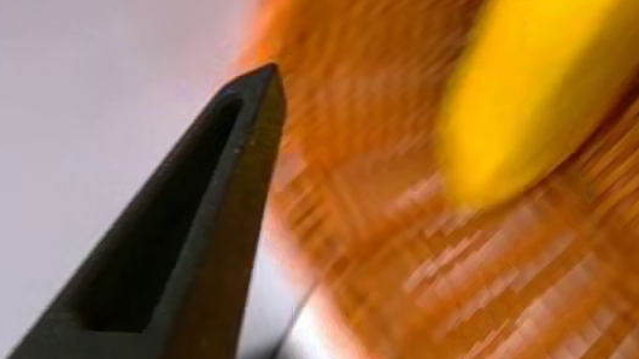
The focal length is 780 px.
Which one is more in the foreground, pixel (613, 213) or pixel (246, 154)?
Answer:
Pixel (246, 154).
Which one is more in the foreground, pixel (638, 16) or pixel (403, 152)?
Answer:
Pixel (638, 16).
Which one is more in the foreground, pixel (286, 276) or pixel (459, 264)?
Answer:
Pixel (459, 264).
Please verify whether the lens is less than 93 millimeters from pixel (379, 90).
Answer:
No.
